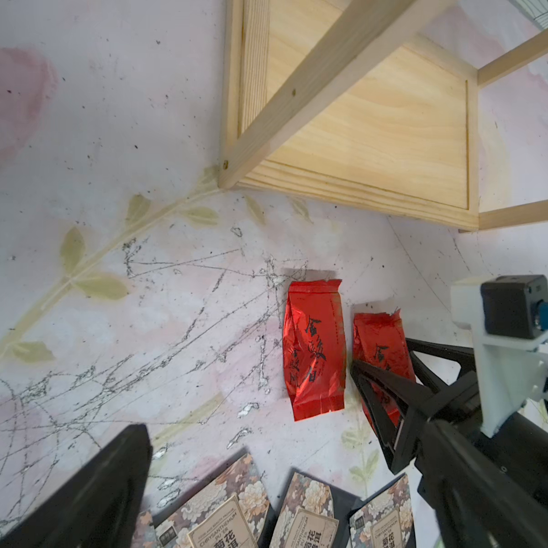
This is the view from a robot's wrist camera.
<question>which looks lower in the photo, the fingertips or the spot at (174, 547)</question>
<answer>The spot at (174, 547) is lower in the photo.</answer>
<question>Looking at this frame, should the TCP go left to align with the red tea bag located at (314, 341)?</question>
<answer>No</answer>
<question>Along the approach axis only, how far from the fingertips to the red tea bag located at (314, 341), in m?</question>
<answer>Still 0.129 m.</answer>
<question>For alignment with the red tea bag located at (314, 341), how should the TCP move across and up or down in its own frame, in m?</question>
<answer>The gripper should go 0.022 m to the right and 0.070 m down.</answer>
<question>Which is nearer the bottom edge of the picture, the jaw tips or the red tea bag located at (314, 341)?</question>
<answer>The jaw tips are nearer the bottom of the picture than the red tea bag located at (314, 341).</answer>
